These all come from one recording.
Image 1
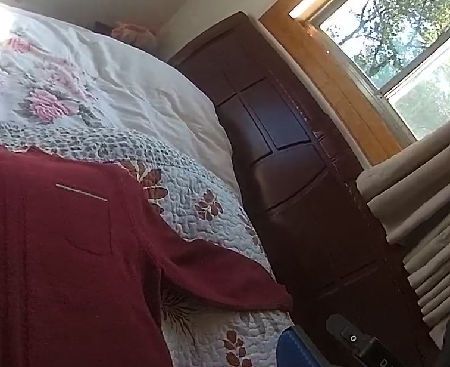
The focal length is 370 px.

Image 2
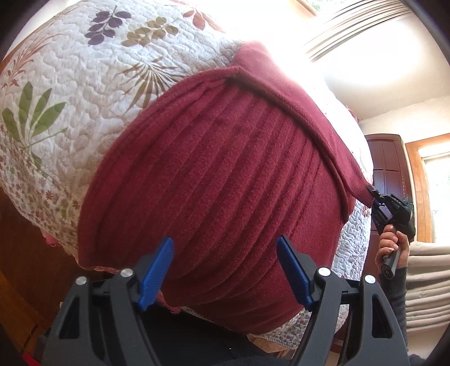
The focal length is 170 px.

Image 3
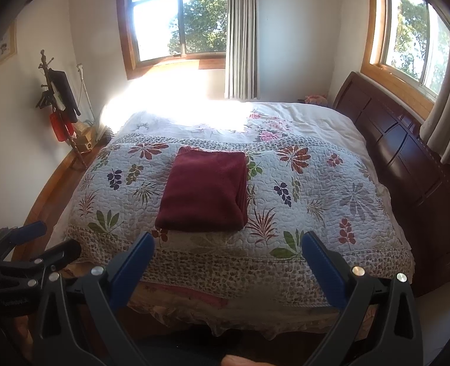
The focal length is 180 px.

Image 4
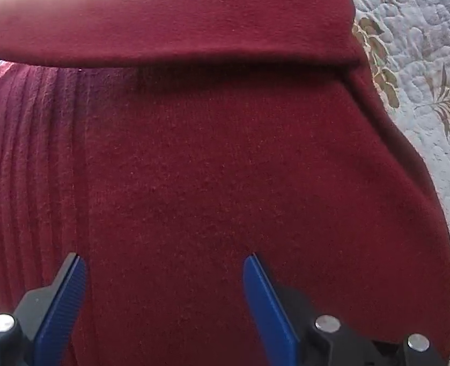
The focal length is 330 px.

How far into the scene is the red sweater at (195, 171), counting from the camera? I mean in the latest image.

20 centimetres.

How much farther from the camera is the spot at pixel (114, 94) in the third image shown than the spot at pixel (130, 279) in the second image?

204 centimetres.

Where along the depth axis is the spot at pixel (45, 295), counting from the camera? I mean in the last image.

8 centimetres.

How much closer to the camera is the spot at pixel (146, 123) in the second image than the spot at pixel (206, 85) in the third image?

184 centimetres.

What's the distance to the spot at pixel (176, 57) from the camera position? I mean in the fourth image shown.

21 centimetres.

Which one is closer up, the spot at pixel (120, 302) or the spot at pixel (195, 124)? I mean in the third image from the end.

The spot at pixel (120, 302).

